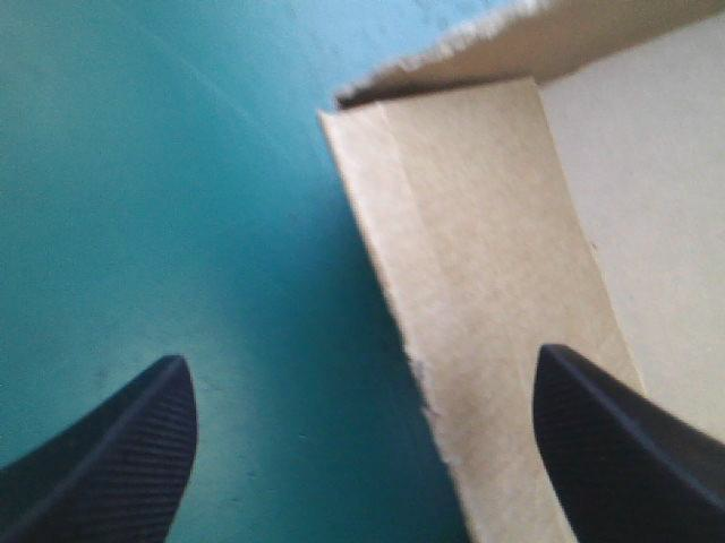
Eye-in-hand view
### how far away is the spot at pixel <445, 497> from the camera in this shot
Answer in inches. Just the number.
9.7

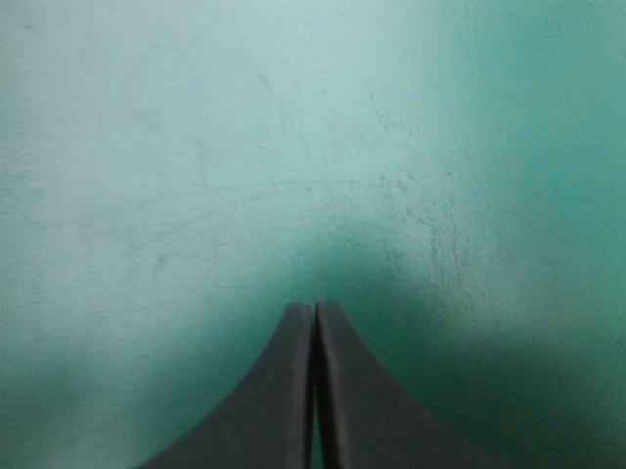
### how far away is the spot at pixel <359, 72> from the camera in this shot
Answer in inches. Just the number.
15.6

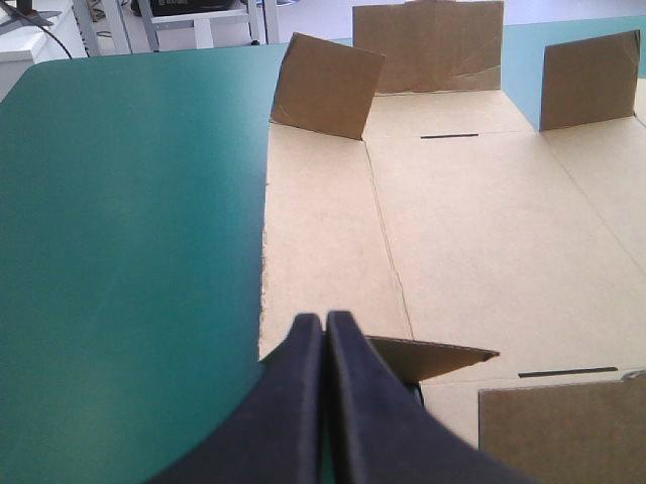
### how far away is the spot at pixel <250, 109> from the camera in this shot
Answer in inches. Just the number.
22.7

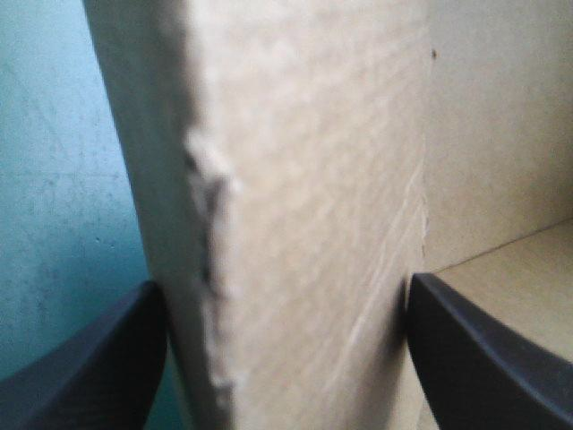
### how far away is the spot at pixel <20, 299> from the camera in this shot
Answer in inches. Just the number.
10.3

